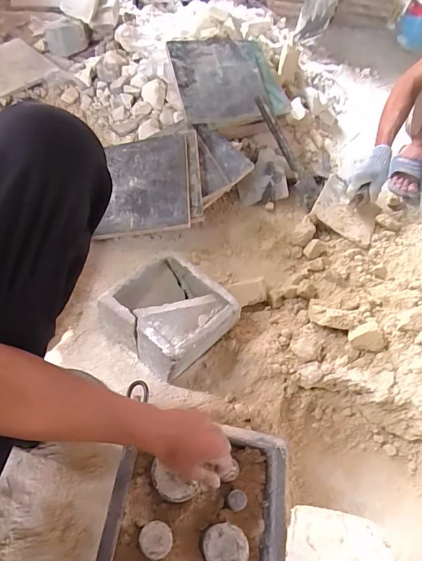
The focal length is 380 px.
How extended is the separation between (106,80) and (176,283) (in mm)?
784

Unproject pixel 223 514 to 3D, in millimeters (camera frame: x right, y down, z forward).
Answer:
(16, 345, 531)

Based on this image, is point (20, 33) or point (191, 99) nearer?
point (191, 99)

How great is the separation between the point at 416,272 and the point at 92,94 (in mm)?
1028

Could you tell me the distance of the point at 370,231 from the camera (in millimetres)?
1031

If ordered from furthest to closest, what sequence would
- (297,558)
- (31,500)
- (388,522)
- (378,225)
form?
(378,225), (388,522), (31,500), (297,558)

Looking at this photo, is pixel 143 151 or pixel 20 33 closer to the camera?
pixel 143 151

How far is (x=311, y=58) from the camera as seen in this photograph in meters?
1.555

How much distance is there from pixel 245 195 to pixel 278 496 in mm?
761

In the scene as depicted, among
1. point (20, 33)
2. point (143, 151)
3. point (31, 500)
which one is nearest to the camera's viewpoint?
point (31, 500)

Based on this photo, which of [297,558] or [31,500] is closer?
[297,558]

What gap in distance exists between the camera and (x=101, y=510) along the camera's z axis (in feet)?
1.875

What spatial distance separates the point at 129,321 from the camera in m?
0.674

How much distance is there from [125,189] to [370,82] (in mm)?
1130

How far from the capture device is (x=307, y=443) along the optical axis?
0.697m

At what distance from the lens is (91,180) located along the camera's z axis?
0.353 metres

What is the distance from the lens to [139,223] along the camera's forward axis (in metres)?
0.869

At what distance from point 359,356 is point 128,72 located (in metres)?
1.093

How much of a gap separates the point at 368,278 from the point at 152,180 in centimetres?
52.5

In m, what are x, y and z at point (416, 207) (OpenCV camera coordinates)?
(0.562, -0.195, 1.156)

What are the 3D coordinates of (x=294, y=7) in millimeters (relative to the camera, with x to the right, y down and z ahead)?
(303, -1037, 1613)

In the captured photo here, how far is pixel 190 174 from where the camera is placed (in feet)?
3.013

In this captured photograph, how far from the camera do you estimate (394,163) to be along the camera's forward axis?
3.974 feet
